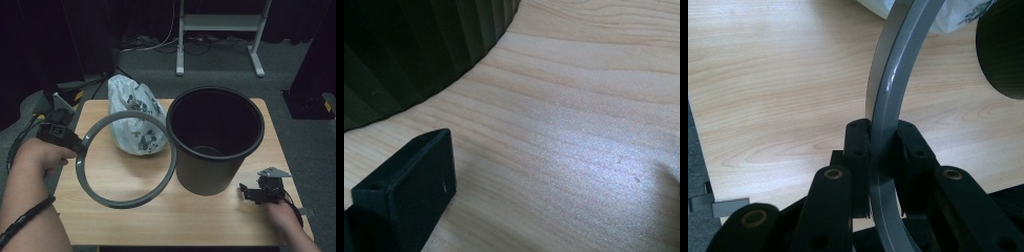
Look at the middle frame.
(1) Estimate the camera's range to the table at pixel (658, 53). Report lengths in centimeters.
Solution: 12.3 cm
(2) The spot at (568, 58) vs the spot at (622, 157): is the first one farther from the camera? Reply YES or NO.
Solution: YES
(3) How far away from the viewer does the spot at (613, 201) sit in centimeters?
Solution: 9.4 cm
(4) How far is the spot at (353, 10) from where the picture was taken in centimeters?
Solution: 7.9 cm
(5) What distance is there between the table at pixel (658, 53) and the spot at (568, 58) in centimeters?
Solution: 4.2 cm
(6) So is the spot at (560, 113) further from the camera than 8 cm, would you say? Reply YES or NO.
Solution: YES
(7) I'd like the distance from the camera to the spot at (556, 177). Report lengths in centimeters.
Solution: 10.0 cm
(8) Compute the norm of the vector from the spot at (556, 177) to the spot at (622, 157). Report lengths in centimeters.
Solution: 2.6 cm
